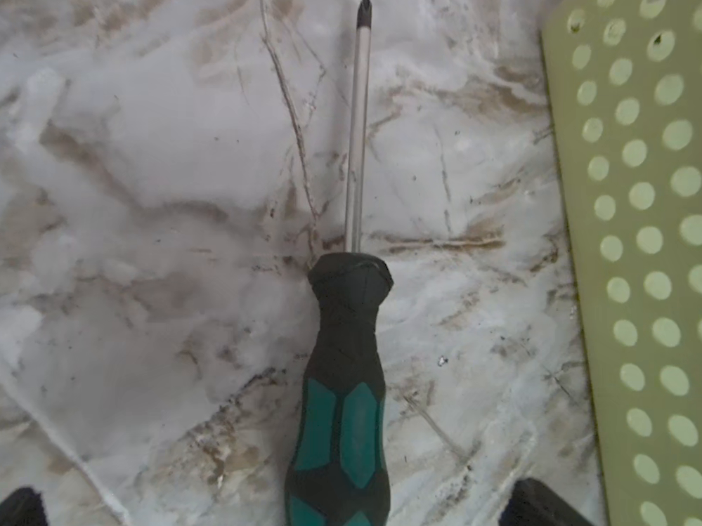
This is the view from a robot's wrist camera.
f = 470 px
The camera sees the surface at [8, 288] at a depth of 140mm.
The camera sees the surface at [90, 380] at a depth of 146mm.
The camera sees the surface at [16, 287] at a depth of 141mm.
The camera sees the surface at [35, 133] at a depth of 147mm.
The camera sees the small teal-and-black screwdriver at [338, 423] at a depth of 146mm.
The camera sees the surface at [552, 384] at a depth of 207mm.
